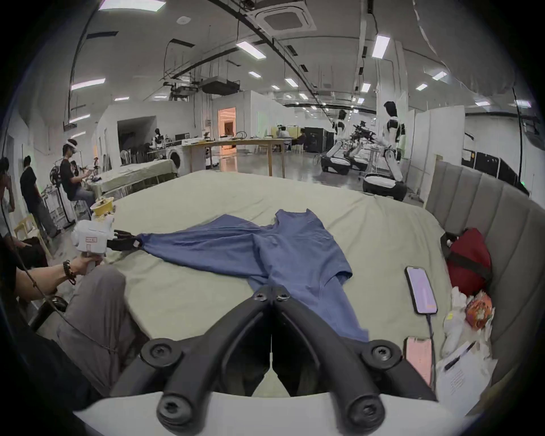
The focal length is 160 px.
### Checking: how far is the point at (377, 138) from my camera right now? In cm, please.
172.5

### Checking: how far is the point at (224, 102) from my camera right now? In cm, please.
632.1

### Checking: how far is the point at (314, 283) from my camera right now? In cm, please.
31.4

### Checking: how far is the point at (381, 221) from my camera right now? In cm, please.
60.6

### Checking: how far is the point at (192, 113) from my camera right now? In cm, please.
636.8

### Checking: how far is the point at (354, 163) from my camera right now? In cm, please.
409.2

